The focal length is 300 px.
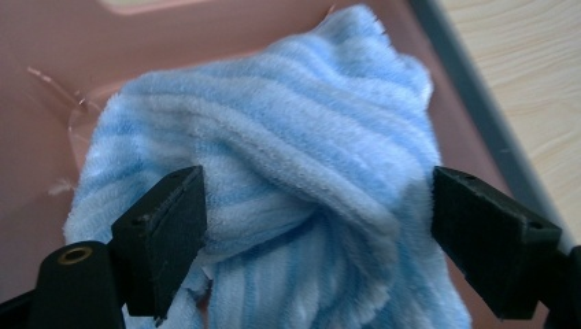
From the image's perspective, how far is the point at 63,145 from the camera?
0.533 feet

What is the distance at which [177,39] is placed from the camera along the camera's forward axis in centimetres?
17.2

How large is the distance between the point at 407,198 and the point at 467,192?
0.052ft

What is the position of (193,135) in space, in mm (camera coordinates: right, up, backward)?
(-32, 10, -97)

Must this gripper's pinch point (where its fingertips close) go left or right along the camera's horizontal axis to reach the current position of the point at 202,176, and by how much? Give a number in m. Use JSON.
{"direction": "left", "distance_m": 0.037}

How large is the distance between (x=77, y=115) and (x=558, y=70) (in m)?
0.387

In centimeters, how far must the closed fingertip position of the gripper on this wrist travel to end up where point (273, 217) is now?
2.4

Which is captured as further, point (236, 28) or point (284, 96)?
point (236, 28)

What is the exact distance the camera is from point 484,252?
7.2 centimetres

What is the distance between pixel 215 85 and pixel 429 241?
8.5 cm

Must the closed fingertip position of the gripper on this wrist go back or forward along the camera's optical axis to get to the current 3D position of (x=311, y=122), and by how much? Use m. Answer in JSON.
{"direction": "back", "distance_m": 0.025}

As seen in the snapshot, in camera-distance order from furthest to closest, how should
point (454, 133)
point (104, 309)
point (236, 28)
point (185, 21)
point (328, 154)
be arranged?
point (454, 133) → point (236, 28) → point (185, 21) → point (328, 154) → point (104, 309)

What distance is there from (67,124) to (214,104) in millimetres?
127

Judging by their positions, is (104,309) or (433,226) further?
(433,226)

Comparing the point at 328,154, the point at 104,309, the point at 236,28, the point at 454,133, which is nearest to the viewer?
the point at 104,309

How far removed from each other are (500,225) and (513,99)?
0.785 feet

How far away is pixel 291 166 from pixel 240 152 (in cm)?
1.8

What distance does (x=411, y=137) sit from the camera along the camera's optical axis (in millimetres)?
92

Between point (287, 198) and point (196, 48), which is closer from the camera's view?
point (287, 198)

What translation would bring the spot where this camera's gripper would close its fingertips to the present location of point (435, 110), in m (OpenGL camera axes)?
(0.103, 0.050, -0.117)

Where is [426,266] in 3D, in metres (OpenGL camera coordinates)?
(0.040, -0.030, -0.087)

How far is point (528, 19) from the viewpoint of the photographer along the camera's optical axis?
277mm

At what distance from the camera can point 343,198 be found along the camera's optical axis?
0.278 feet

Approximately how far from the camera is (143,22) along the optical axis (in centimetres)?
15.1

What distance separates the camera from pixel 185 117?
0.099 meters

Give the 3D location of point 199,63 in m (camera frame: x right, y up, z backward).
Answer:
(-0.062, 0.068, -0.201)

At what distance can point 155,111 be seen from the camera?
10.6 cm
